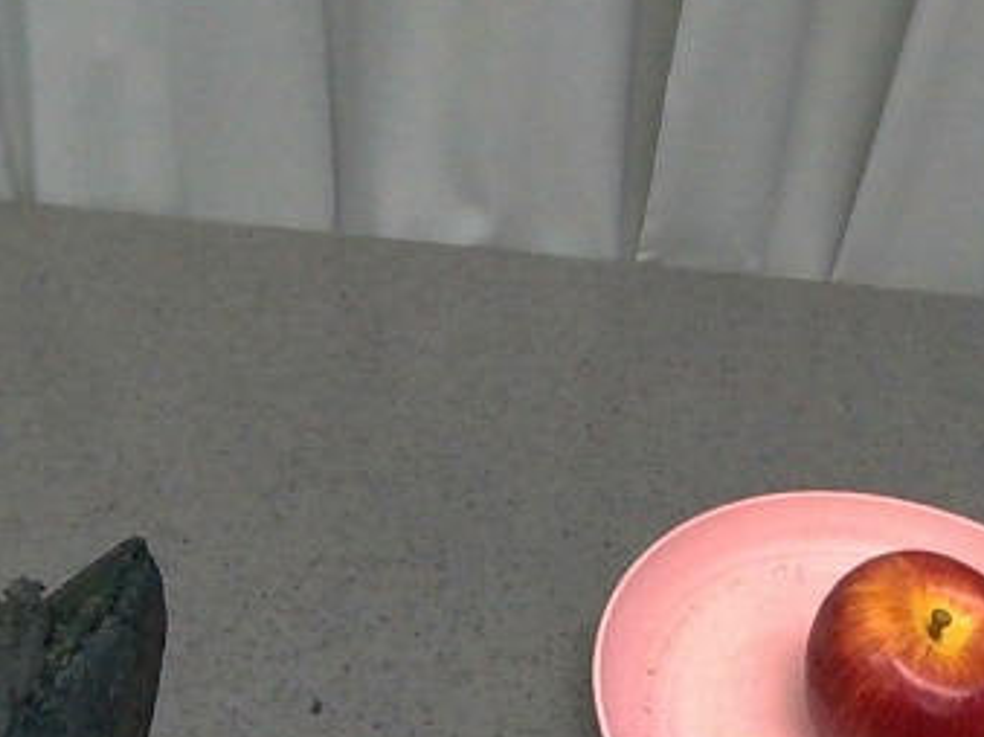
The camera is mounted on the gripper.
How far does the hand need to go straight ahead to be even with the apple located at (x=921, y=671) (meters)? 0.202 meters
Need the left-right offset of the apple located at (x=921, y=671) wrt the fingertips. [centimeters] 12.0 centimeters right
